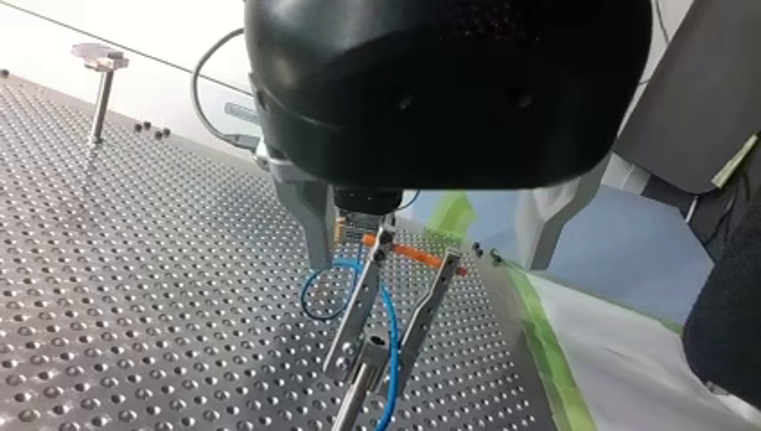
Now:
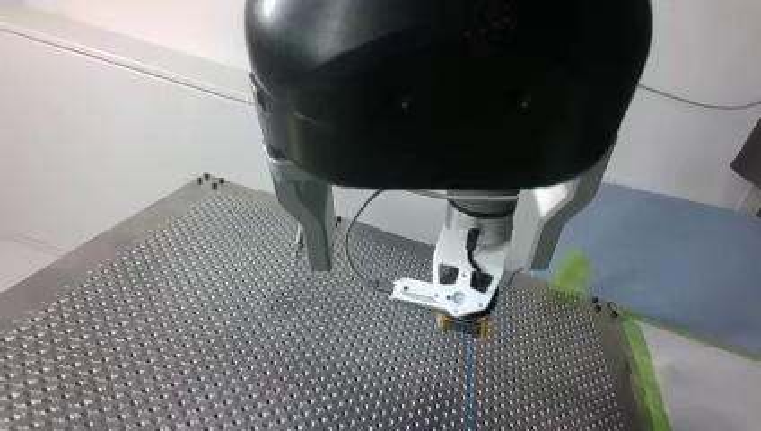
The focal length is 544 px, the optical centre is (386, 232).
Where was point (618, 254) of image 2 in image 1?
[502, 214]
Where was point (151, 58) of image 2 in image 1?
out of view
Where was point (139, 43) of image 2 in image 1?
out of view
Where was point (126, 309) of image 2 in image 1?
out of view
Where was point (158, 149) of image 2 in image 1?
out of view
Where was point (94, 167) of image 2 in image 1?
out of view
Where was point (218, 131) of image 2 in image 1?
[40, 65]
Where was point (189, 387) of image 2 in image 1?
out of view
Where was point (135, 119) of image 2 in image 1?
out of view
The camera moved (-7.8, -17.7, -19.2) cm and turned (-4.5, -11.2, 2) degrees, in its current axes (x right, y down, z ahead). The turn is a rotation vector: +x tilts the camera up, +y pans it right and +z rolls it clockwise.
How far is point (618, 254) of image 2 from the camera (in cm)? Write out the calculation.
In image 1: (502, 214)
Lens distortion: small
With the camera's turn undone = (502, 214) rotated by (4.5, 11.2, -2) degrees = (619, 162)
Parallax in y = 162 - 254 = -92 px
Pixels from centre = 162 - 232 = -70 px
Depth = (focal length * move down - pixels from centre * move ahead) / parallax = (544 * (-17.7) - (-70) * (-19.2)) / (-92) = (-9628.8 - 1344) / (-92) = -10972.8 / (-92) = 119.3 cm
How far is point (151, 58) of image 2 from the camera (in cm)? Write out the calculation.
In image 1: out of view, so can't triangulate
Estimated depth ~ 152.7 cm
